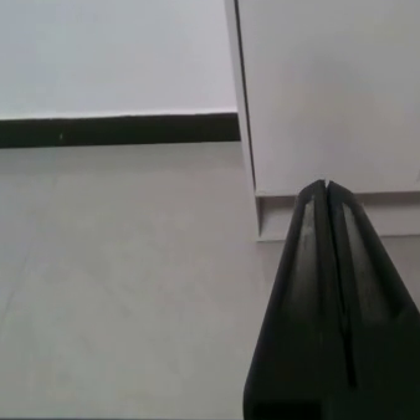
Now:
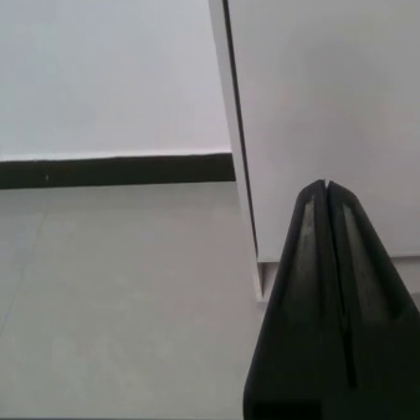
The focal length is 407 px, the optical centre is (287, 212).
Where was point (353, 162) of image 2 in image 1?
[339, 89]
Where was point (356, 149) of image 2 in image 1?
[341, 77]
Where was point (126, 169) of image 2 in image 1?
[134, 128]
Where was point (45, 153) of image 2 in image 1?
[60, 112]
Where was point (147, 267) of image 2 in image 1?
[155, 214]
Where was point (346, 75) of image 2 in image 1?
[331, 5]
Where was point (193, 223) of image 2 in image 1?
[196, 176]
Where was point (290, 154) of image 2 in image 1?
[286, 81]
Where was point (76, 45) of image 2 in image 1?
[93, 6]
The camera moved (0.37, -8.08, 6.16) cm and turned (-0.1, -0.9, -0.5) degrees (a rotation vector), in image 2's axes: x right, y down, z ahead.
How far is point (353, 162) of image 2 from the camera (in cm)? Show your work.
Same point in image 1: (339, 89)
Lens distortion: small
Without the rotation = (339, 89) rotated by (0.1, 0.9, 0.5) degrees = (347, 88)
Parallax in y = 88 - 162 = -74 px
Pixels from centre = 88 - 212 = -124 px
Depth = (focal length · move down - pixels from centre · move ahead) / parallax = (407 · (-8.08) - (-124) · 6.16) / (-74) = (-3288.56 - (-763.84)) / (-74) = -2524.72 / (-74) = 34.1 cm
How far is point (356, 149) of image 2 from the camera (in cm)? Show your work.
Same point in image 1: (341, 77)
Lens distortion: small
Without the rotation = (341, 77) rotated by (0.1, 0.9, 0.5) degrees = (349, 76)
Parallax in y = 76 - 149 = -73 px
Pixels from centre = 76 - 212 = -136 px
Depth = (focal length · move down - pixels from centre · move ahead) / parallax = (407 · (-8.08) - (-136) · 6.16) / (-73) = (-3288.56 - (-837.76)) / (-73) = -2450.8 / (-73) = 33.6 cm
